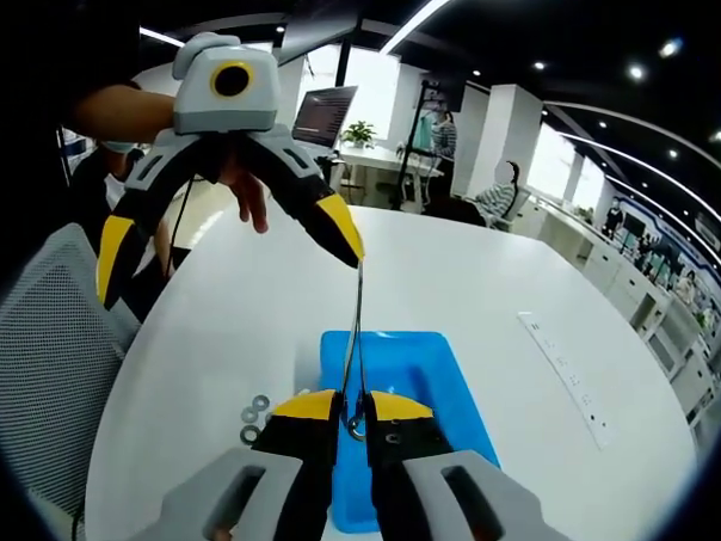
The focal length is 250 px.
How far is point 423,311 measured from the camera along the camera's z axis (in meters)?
0.352

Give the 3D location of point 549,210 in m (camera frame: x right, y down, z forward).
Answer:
(2.245, -0.727, 2.317)

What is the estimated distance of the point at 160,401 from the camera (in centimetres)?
15.6

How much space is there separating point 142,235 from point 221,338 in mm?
170

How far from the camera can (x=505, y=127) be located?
3.063 m

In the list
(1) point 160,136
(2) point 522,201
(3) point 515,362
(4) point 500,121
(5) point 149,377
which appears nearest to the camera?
(1) point 160,136

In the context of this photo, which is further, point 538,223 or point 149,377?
point 538,223

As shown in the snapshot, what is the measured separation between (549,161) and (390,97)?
3291mm

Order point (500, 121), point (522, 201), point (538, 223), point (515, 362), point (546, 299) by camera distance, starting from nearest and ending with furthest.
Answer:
point (515, 362) < point (546, 299) < point (522, 201) < point (538, 223) < point (500, 121)

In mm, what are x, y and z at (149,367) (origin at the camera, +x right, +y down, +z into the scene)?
(-221, 100, 181)

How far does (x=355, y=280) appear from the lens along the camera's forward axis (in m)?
0.388

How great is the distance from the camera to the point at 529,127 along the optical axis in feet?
9.895

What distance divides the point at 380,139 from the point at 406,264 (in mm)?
4048

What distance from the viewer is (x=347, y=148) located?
246.3 cm

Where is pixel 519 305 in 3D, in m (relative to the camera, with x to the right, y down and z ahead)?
(0.308, 0.064, 0.414)

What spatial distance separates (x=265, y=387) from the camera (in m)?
0.208

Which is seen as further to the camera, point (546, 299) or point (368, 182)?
point (368, 182)

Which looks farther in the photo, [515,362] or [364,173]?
[364,173]

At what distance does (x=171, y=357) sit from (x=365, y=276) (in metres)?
0.303

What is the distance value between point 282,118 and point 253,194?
4108 mm

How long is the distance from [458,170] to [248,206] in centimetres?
459.1

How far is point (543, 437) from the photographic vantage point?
0.600ft

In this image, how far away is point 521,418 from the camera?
0.209 m
